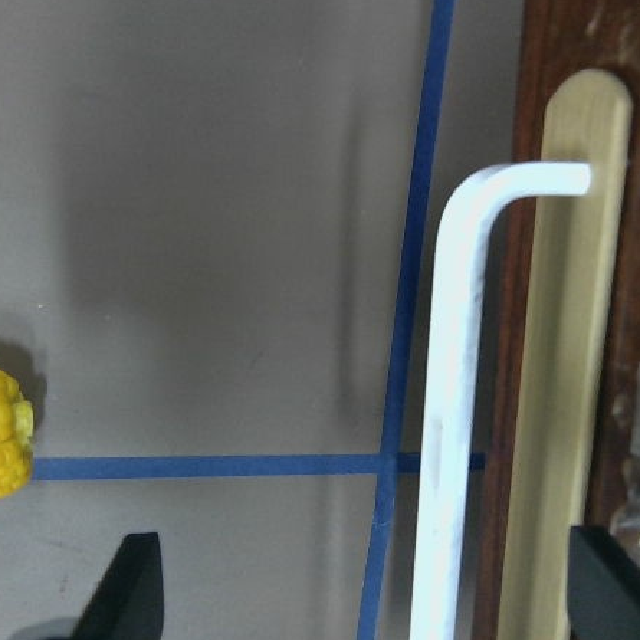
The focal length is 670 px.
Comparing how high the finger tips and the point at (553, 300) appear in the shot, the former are lower.
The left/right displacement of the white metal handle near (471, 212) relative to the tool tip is 2.6 centimetres right.
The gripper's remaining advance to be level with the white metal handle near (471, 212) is 0.5 centimetres.
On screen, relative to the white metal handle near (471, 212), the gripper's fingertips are lower.
